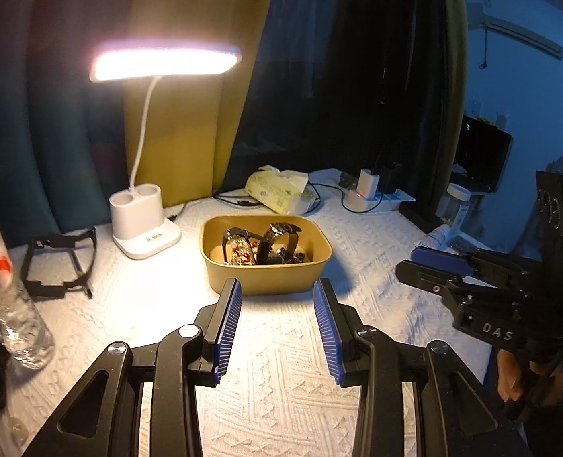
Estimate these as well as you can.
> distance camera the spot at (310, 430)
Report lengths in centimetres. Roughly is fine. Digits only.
16
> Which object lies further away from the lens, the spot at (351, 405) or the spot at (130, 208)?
spot at (130, 208)
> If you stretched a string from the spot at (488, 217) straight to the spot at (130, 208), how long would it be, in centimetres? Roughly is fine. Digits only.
196
